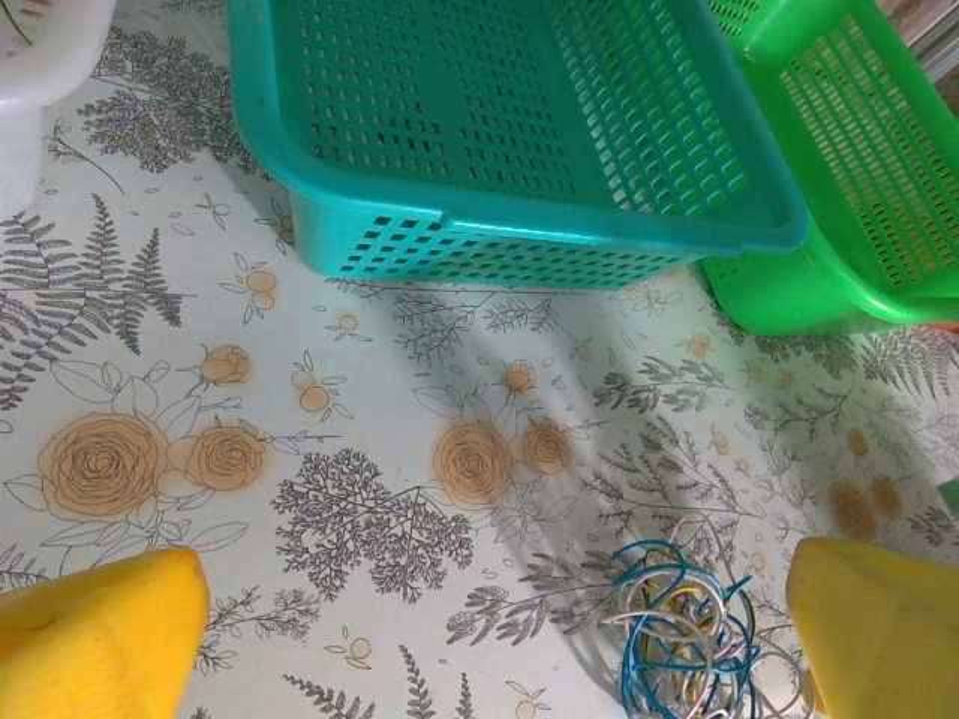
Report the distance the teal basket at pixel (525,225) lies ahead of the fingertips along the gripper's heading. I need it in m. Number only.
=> 0.132
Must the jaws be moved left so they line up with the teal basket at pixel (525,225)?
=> nope
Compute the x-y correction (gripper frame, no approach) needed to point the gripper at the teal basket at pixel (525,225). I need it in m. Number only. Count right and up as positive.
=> (0.012, 0.026)
